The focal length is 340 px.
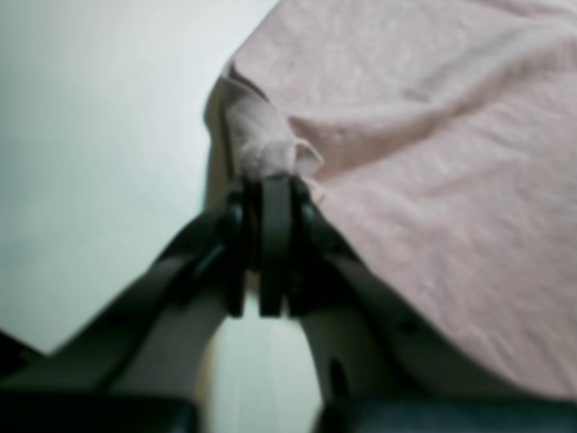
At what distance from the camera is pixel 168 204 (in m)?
0.163

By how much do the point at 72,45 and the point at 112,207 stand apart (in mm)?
87

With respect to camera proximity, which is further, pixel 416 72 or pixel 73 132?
pixel 416 72

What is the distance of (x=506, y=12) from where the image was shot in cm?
25.2

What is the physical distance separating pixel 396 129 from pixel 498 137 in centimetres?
8.2

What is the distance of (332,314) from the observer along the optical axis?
0.081 meters

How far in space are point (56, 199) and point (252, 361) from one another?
12.1cm

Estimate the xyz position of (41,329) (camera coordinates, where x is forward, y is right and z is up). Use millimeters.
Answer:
(138, -109, -50)

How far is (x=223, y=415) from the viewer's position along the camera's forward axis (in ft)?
0.507

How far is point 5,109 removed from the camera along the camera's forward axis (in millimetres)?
148

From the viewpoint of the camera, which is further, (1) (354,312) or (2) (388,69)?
(2) (388,69)

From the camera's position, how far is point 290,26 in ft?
0.649

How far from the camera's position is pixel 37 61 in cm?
15.6

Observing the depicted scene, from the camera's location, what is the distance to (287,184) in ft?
0.353

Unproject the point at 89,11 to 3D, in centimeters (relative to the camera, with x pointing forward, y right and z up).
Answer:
(16.7, -10.4, 10.8)

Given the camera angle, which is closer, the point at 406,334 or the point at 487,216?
the point at 406,334

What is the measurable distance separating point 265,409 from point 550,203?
22.4cm

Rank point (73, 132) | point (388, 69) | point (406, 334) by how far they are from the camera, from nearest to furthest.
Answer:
point (406, 334) < point (73, 132) < point (388, 69)

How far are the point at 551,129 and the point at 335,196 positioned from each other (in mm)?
173

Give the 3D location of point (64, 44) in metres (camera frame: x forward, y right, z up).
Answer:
(0.161, -0.114, 0.088)

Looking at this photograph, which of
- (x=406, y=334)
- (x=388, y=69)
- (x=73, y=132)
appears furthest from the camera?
(x=388, y=69)

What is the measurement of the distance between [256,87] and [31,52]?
11.4 centimetres

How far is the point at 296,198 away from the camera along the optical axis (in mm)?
105
